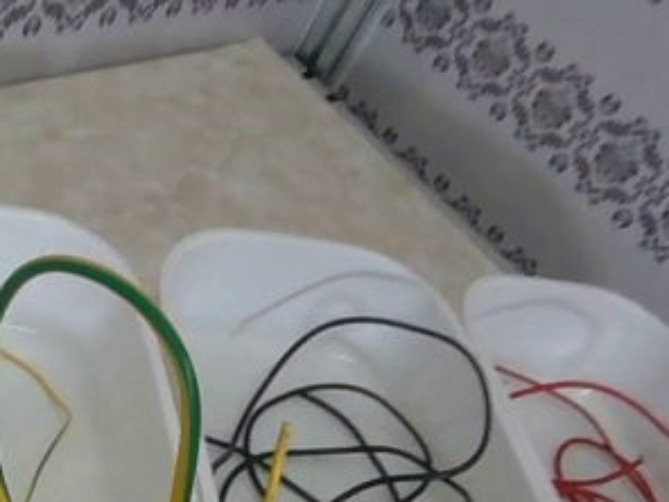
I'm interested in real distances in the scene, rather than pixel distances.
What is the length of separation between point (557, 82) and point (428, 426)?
1.052 feet

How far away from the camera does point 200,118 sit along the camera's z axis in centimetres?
59.4

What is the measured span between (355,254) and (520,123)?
291mm

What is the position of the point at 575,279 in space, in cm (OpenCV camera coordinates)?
(17.7, 2.1, 71.4)

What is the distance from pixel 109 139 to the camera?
534mm

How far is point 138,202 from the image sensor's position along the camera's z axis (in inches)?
20.03

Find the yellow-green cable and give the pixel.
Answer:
(77, 267)

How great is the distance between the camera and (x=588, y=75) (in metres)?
0.667

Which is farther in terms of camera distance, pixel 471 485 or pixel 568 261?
pixel 568 261

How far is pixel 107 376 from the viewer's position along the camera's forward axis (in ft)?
1.242

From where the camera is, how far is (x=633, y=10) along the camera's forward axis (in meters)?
0.637

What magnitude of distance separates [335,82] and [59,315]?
436 mm

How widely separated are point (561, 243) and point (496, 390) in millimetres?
298

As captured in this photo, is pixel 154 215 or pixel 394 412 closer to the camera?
pixel 394 412

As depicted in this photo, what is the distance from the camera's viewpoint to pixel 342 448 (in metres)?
0.435

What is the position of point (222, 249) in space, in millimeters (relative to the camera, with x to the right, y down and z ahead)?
(-54, -1, 424)

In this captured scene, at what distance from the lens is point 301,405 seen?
458 mm

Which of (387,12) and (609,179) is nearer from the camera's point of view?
(609,179)
